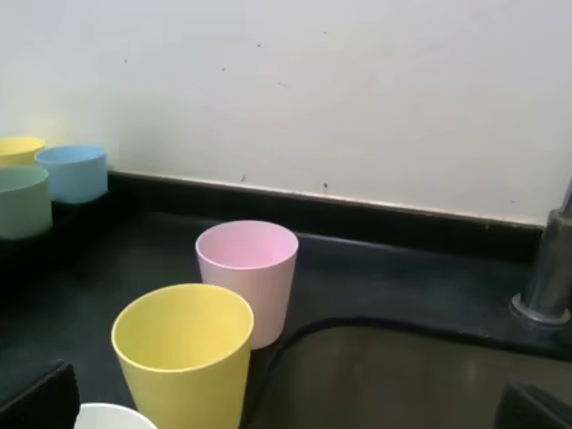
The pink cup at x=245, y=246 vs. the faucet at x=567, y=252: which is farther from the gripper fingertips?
faucet
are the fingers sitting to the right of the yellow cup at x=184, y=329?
yep
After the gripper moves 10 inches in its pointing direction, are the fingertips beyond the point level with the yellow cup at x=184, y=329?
yep
